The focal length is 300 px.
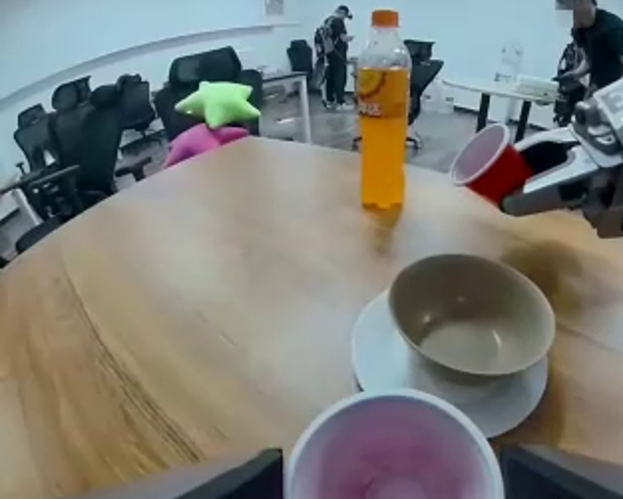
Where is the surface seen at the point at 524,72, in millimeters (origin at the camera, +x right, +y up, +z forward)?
(2882, 2804, 3495)

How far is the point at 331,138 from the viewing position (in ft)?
11.807

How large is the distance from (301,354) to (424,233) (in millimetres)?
217

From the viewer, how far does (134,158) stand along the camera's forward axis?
172.35 inches

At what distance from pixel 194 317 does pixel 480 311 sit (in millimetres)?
267

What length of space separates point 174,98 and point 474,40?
456.0cm

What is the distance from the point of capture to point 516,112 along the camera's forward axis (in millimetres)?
3661

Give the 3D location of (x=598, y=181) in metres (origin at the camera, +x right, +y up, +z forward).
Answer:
(0.245, 0.075, 0.191)

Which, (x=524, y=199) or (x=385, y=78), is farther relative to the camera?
(x=385, y=78)

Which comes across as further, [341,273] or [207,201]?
[207,201]

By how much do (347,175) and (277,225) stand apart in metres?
0.187

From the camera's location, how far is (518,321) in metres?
0.187

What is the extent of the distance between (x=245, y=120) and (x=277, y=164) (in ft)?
3.016

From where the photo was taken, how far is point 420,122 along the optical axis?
13.180 feet

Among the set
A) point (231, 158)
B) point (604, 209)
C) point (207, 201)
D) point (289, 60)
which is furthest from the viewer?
point (289, 60)

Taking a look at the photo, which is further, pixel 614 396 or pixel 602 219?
pixel 602 219

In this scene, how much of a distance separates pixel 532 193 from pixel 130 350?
40.1cm

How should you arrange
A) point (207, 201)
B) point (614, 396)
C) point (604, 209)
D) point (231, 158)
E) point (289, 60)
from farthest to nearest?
point (289, 60), point (231, 158), point (207, 201), point (604, 209), point (614, 396)

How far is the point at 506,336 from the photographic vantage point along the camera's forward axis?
193 mm

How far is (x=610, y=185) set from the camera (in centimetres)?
19.0

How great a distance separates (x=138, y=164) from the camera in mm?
1175

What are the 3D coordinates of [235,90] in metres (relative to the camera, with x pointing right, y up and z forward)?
(-0.372, 0.739, 1.403)

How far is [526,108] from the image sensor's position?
2.015 m
